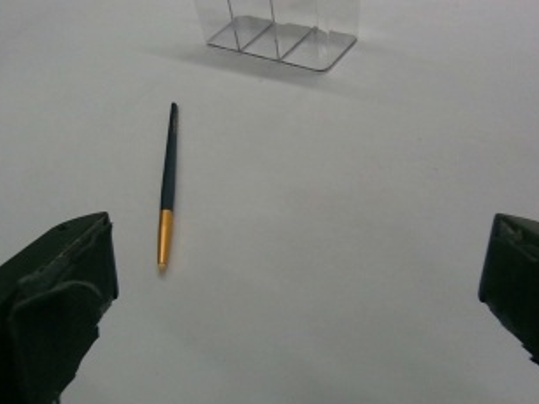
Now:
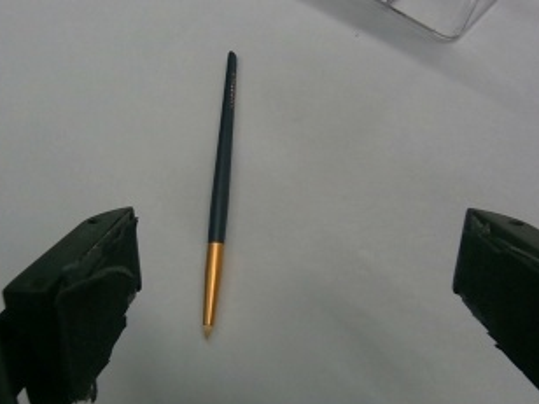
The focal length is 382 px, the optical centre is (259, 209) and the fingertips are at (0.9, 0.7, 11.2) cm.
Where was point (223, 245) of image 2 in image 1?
[172, 212]
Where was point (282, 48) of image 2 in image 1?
[210, 96]
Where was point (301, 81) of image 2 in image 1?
[224, 111]
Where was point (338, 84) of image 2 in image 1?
[250, 109]
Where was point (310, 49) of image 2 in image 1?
[229, 93]
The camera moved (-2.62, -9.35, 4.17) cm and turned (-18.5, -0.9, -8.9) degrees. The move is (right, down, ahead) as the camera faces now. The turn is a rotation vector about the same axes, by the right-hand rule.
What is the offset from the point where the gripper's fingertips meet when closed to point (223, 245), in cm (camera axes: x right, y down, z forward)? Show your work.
Match in image 1: (172, 212)
Lens distortion: small
Without the rotation = (172, 212) rotated by (18.5, 0.9, 8.9) degrees = (184, 71)
Parallax in y = 71 - 245 = -174 px
Pixels from centre = 71 - 209 = -138 px
Depth = (focal length * move down - pixels from centre * move ahead) / parallax = (382 * (-9.35) - (-138) * 4.17) / (-174) = (-3571.7 - (-575.46)) / (-174) = -2996.24 / (-174) = 17.2 cm
Right of the camera = (x - centre x) * depth / focal length = (223 - 259) * 17.2 / 382 = -1.6 cm
Down from the camera = (y - centre y) * depth / focal length = (245 - 209) * 17.2 / 382 = 1.6 cm
Offset = (right, down, depth) - fingertips = (-1.6, 1.6, 17.2) - (0.9, 0.7, 11.2) = (-2.5, 0.9, 6.0) cm
If I closed now, would that point be between the fingertips? no
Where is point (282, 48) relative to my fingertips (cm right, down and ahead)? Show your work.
Match in image 1: (210, 96)
Lens distortion: small
Without the rotation = (210, 96) rotated by (18.5, 0.9, 8.9) degrees = (240, -65)
Parallax in y = -65 - 48 = -113 px
Pixels from centre = -65 - 209 = -274 px
Depth = (focal length * move down - pixels from centre * move ahead) / parallax = (382 * (-9.35) - (-274) * 4.17) / (-113) = (-3571.7 - (-1142.58)) / (-113) = -2429.12 / (-113) = 21.5 cm
Right of the camera = (x - centre x) * depth / focal length = (282 - 259) * 21.5 / 382 = 1.3 cm
Down from the camera = (y - centre y) * depth / focal length = (48 - 209) * 21.5 / 382 = -9.1 cm
Offset = (right, down, depth) - fingertips = (1.3, -9.1, 21.5) - (0.9, 0.7, 11.2) = (0.4, -9.8, 10.3) cm
If I closed now, would that point be between the fingertips? no
